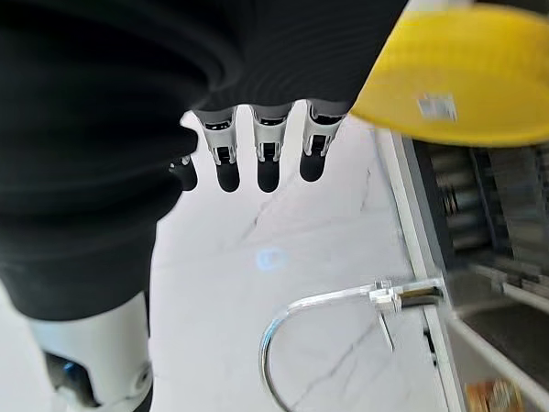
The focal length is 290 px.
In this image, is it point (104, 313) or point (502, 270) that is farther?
point (502, 270)

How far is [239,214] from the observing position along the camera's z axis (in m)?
0.629

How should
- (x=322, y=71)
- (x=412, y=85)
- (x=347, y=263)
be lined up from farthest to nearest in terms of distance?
(x=347, y=263), (x=412, y=85), (x=322, y=71)

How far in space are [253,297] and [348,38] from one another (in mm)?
627

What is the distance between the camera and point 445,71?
0.201 metres

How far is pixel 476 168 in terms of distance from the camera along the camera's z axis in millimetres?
400

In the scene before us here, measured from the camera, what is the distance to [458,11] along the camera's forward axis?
0.615 ft

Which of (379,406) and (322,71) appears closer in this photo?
(322,71)

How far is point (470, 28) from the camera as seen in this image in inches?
7.27

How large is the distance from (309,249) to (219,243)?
0.201 m

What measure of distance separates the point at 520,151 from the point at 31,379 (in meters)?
1.007

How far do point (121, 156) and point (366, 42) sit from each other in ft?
0.217

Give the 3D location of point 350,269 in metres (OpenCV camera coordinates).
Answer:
(0.155, 0.130, 0.600)

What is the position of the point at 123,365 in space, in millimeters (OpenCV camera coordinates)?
(-35, 37, 64)

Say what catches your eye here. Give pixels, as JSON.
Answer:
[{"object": "plate", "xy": [474, 73]}]

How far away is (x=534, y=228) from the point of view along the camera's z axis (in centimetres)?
37.5

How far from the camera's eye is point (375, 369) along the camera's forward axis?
0.615m

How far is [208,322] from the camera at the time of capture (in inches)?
26.41
